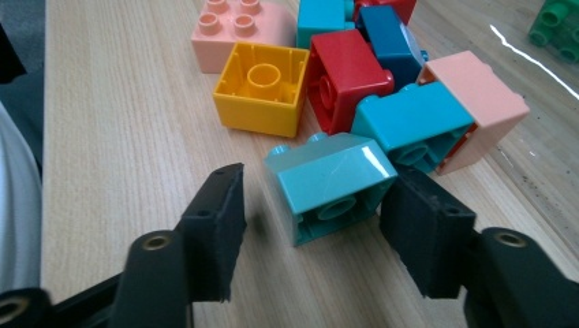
1. Is point (481, 69) nearer than 0.07 metres to the camera or not? Yes or no?
No
2. Is point (71, 254) nearer than 0.2 metres to the camera or not? Yes or no?
Yes
3. Is point (195, 151) nearer than 0.071 metres to the camera or not? Yes or no?
No
4. Is point (463, 215) nearer than 0.03 metres to the camera or not? Yes or no?
No
5. Is point (268, 40) nearer than 0.3 metres to the camera or not? Yes or no?
Yes
6. Is point (561, 58) nearer than 0.4 metres to the camera or not? Yes or no?
Yes
